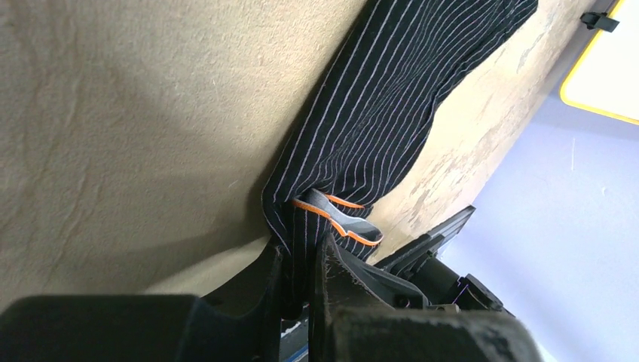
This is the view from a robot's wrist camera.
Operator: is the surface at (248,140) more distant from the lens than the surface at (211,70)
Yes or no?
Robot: Yes.
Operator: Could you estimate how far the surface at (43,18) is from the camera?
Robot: Approximately 0.057 meters.
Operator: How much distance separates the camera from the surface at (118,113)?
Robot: Approximately 0.075 meters.
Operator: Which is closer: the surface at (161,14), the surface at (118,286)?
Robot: The surface at (161,14).
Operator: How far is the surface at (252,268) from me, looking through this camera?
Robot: Approximately 0.099 meters.
